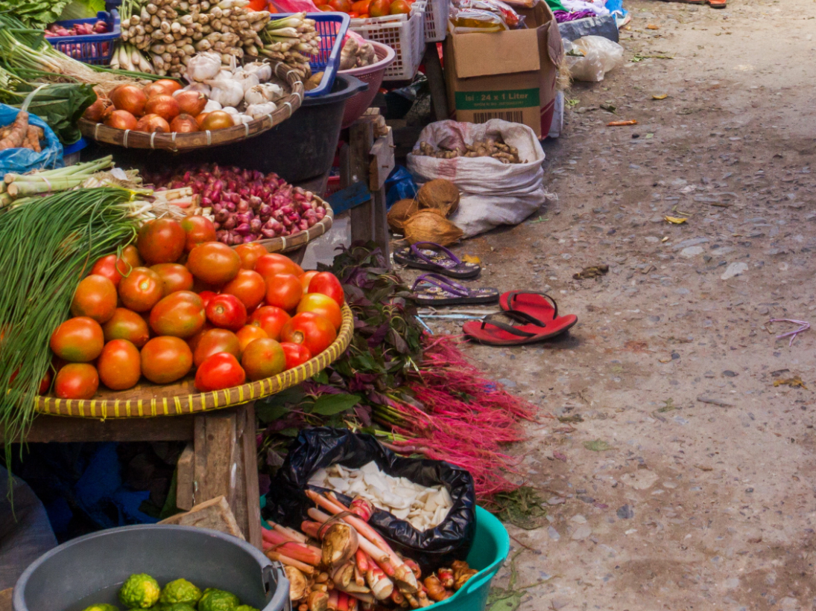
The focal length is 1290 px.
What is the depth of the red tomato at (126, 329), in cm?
278.1
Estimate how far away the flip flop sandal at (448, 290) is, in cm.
506.6
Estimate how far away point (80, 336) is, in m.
2.713
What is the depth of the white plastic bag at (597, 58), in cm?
783.6
